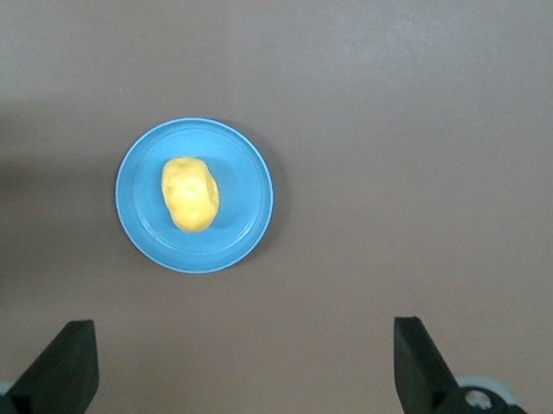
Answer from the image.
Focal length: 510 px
1. What's the distance to the light-blue plate from the camera position? Give it in m.
0.639 metres
2. Please work out how wide the light-blue plate is. Give it in m.
0.199 metres
